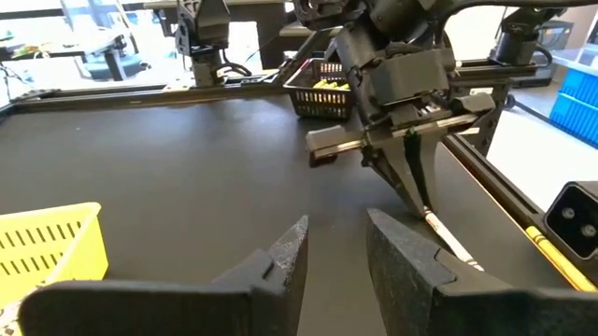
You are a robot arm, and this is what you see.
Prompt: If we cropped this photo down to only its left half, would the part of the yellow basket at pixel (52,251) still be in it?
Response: Yes

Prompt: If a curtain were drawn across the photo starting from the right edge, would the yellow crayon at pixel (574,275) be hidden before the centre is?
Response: Yes

